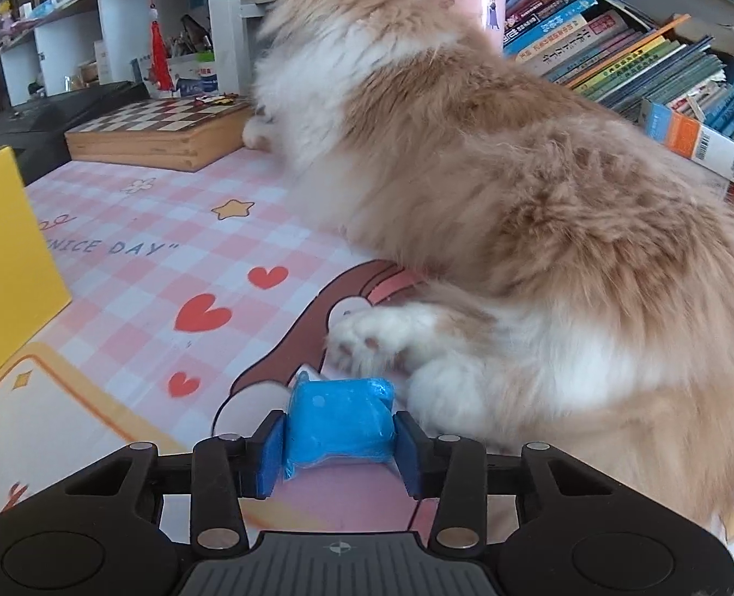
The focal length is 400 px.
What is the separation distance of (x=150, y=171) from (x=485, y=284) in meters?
0.372

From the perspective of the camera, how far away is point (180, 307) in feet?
0.719

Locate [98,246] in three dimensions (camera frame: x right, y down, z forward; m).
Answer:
(-0.211, -0.045, 0.271)

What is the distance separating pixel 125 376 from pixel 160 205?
0.193 m

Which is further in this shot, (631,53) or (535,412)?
(631,53)

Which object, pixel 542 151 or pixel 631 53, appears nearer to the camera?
pixel 542 151

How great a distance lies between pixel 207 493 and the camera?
0.213 feet

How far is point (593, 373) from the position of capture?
14.0 centimetres

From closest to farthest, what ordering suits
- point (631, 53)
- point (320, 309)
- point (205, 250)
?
point (320, 309), point (205, 250), point (631, 53)

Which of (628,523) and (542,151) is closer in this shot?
(628,523)

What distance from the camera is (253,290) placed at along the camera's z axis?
23.1 centimetres

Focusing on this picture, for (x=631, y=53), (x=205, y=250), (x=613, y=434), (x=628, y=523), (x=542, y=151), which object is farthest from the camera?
(x=631, y=53)

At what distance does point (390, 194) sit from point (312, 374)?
0.416ft

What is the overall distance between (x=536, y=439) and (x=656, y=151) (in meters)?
0.156

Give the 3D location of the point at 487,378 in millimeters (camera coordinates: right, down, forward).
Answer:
(48, 31, 153)

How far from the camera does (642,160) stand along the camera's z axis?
0.152 m

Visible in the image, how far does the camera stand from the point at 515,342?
157 millimetres

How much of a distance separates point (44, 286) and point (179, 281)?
9.2 centimetres

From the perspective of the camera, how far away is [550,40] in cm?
33.4

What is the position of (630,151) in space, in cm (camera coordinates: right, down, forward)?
(12.6, -7.2, 15.6)

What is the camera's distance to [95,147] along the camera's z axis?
1.338 ft

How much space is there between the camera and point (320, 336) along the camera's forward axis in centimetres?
20.5

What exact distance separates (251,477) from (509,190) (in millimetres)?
154
